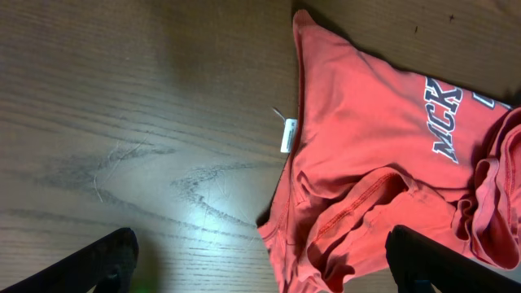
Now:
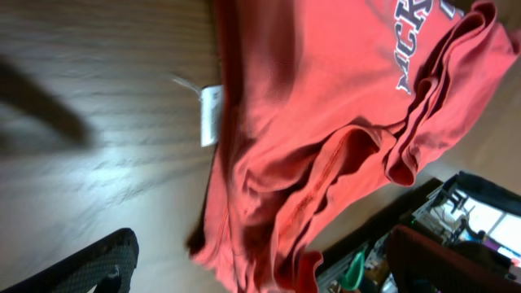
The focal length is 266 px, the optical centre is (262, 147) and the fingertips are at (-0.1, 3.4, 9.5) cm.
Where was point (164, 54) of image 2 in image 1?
[271, 97]
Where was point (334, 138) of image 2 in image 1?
[373, 174]
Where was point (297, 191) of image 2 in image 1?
[337, 202]
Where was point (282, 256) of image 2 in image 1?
[319, 252]
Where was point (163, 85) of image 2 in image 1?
[267, 112]
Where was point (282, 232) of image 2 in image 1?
[322, 230]
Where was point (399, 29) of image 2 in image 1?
[431, 108]
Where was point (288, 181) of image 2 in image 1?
[332, 193]
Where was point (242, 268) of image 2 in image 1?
[290, 260]
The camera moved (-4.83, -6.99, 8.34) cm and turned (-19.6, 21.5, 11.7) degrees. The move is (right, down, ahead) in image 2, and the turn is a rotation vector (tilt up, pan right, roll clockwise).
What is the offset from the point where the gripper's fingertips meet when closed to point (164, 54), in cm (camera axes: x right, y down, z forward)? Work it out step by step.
In image 1: (271, 97)
Lens distortion: small
Corrected for the turn = (271, 97) rotated by (19.6, -21.5, -11.7) degrees = (137, -6)
Parallax in y = -6 - 54 = -60 px
Pixels from centre = -6 - 147 = -153 px
Depth = (focal length · move down - pixels from centre · move ahead) / parallax = (266 · (-6.99) - (-153) · 8.34) / (-60) = (-1859.34 - (-1276.02)) / (-60) = -583.32 / (-60) = 9.7 cm
Right of the camera = (x - centre x) · depth / focal length = (164 - 262) · 9.7 / 266 = -3.6 cm
Down from the camera = (y - centre y) · depth / focal length = (54 - 147) · 9.7 / 266 = -3.4 cm
From the fingertips = (right, down, depth) - fingertips = (-3.6, -3.4, 9.7) - (-0.1, 3.4, 9.5) = (-3.5, -6.8, 0.2) cm
If I closed now, would that point be between the fingertips? no
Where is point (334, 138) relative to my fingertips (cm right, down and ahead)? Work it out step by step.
In image 1: (373, 174)
Lens distortion: small
Corrected for the turn = (373, 174) rotated by (19.6, -21.5, -11.7) degrees = (263, 70)
Parallax in x = 263 - 334 = -71 px
Pixels from centre = 263 - 262 = 1 px
Depth = (focal length · move right - pixels from centre · move ahead) / parallax = (266 · (-4.83) - 1 · 8.34) / (-71) = (-1284.78 - 8.34) / (-71) = -1293.12 / (-71) = 18.2 cm
Right of the camera = (x - centre x) · depth / focal length = (334 - 262) · 18.2 / 266 = 4.9 cm
Down from the camera = (y - centre y) · depth / focal length = (138 - 147) · 18.2 / 266 = -0.6 cm
From the fingertips = (right, down, depth) - fingertips = (4.9, -0.6, 18.2) - (-0.1, 3.4, 9.5) = (5.0, -4.0, 8.7) cm
If I closed now, would that point be between the fingertips? no
